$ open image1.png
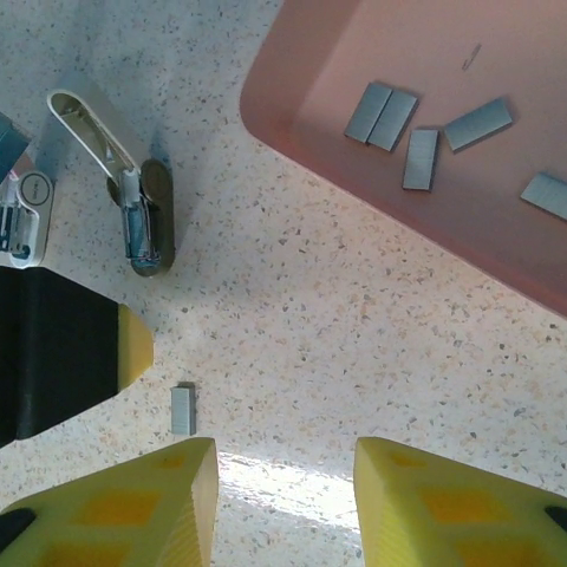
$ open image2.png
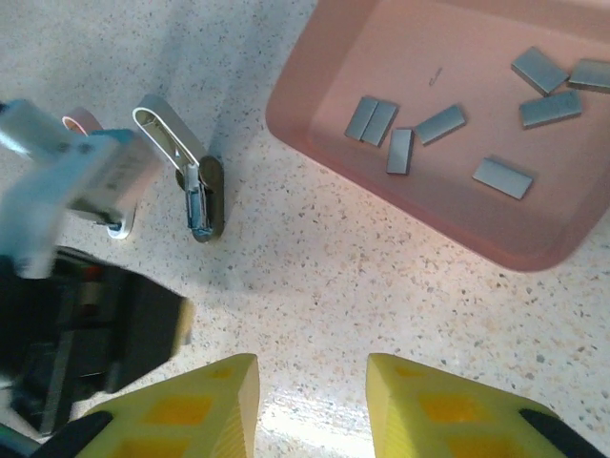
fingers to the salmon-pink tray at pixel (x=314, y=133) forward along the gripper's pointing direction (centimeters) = 19
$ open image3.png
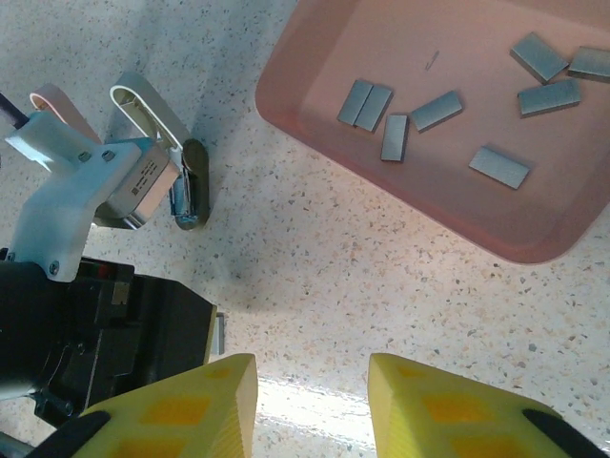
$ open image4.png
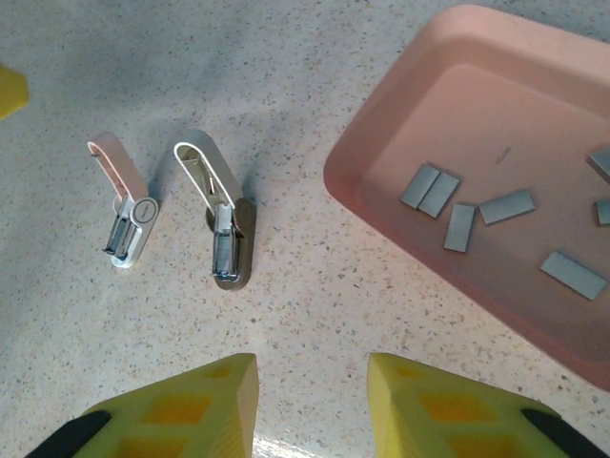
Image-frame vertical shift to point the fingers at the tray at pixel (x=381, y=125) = up
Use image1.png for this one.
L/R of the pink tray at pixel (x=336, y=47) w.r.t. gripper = right
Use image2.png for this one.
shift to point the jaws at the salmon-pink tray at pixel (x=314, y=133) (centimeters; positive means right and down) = +0, -2
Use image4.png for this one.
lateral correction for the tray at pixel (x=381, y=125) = right
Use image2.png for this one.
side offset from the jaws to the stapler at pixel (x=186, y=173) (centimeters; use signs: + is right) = -9
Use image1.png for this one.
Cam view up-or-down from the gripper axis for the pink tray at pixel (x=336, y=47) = up
